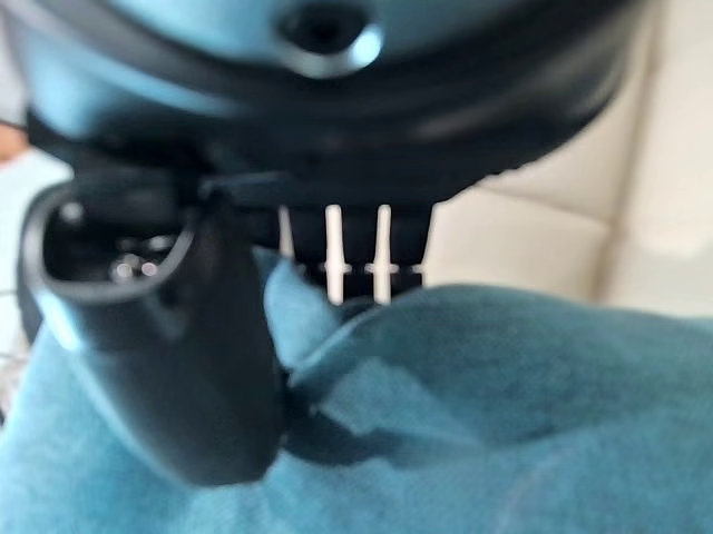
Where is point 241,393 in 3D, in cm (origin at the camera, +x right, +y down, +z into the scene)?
(-2.4, 2.5, 7.2)

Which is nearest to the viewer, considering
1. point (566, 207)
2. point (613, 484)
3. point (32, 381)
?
point (613, 484)

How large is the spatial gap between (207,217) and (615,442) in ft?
0.346

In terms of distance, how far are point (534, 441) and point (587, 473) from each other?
0.013 meters

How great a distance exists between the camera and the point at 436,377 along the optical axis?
9.3cm

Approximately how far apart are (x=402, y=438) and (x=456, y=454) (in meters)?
0.014

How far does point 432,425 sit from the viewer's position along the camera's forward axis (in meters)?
0.091

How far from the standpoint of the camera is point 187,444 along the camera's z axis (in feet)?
0.235

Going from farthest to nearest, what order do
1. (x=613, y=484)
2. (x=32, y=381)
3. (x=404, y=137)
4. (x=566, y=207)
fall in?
1. (x=566, y=207)
2. (x=32, y=381)
3. (x=613, y=484)
4. (x=404, y=137)

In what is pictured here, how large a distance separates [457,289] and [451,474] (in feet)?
0.162

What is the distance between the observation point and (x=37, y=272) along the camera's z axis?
2.17 inches

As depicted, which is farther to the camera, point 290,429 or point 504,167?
point 290,429

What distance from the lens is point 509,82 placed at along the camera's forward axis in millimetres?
50

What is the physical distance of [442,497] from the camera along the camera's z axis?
0.283 ft

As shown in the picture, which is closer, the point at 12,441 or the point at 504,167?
the point at 504,167

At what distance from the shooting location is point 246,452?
3.16 inches

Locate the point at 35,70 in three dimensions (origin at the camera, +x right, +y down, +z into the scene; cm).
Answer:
(-4.6, -3.0, 4.7)

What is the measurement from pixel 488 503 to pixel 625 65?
99 mm

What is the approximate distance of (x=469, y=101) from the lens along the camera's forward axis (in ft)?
0.169

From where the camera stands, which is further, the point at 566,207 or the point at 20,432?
the point at 566,207

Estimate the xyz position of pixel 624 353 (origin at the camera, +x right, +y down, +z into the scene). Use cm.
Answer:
(7.2, 2.0, 9.0)

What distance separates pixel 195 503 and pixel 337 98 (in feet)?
0.356

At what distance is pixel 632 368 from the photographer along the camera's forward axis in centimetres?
8.8
